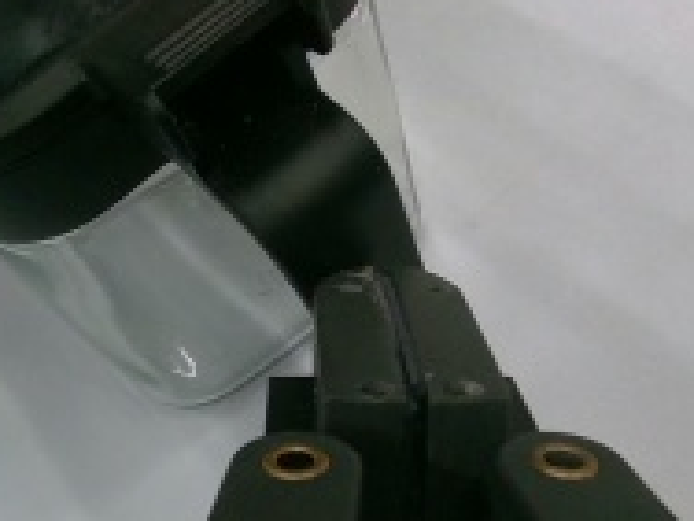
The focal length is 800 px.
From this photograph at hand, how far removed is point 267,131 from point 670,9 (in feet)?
0.448

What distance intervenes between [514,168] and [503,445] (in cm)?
11.6

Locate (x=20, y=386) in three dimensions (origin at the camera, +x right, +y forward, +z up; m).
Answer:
(-0.075, 0.179, -0.029)

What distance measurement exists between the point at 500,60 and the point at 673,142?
0.046 metres

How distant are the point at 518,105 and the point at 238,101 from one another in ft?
0.351

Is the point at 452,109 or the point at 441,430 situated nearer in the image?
the point at 441,430

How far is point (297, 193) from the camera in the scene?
0.099m

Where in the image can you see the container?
(145,293)

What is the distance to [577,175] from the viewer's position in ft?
0.579

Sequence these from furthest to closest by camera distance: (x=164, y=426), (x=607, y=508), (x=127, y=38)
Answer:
1. (x=164, y=426)
2. (x=127, y=38)
3. (x=607, y=508)

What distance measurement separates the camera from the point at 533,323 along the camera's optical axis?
0.526 feet

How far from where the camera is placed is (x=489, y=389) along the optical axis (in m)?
0.078

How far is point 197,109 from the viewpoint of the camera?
9.8cm

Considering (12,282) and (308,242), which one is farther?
(12,282)

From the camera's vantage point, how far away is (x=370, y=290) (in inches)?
3.75

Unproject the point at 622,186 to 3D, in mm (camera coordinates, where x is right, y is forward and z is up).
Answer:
(58, 173, 15)

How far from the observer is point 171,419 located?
6.56 inches

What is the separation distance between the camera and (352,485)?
6.8cm

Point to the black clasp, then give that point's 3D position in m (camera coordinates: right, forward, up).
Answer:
[304, 157], at (-0.005, 0.099, 0.013)
